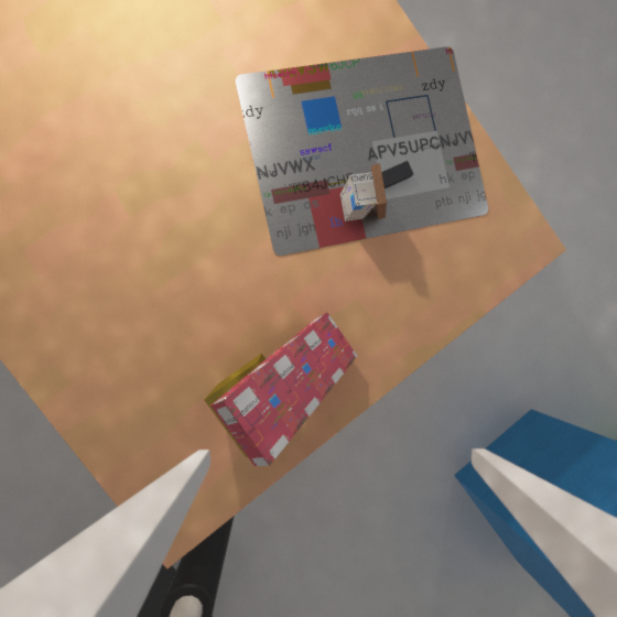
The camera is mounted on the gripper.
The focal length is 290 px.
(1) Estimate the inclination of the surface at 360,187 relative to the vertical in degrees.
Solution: Approximately 90°
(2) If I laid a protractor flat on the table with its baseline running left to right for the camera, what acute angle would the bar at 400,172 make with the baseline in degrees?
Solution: Approximately 26°
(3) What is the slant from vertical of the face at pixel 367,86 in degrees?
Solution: Approximately 90°
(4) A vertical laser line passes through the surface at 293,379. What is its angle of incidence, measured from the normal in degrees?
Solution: Approximately 41°
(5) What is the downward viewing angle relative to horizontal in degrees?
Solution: Approximately 84°
